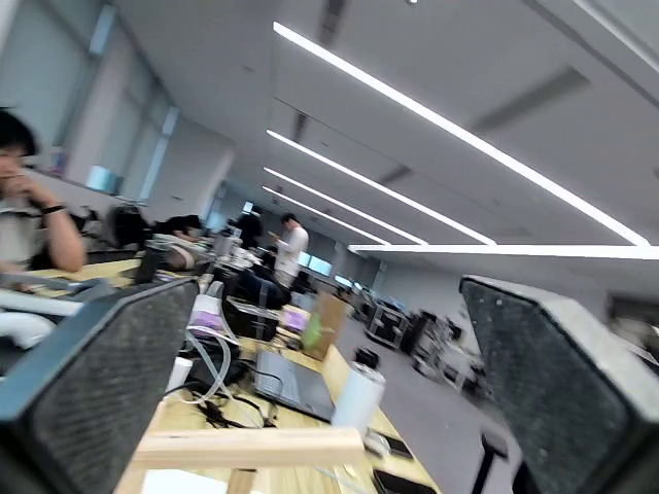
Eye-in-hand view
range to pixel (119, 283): 120.0 centimeters
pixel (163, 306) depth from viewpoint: 7.6 centimeters
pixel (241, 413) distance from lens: 65.3 centimeters
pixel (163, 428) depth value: 50.7 centimeters
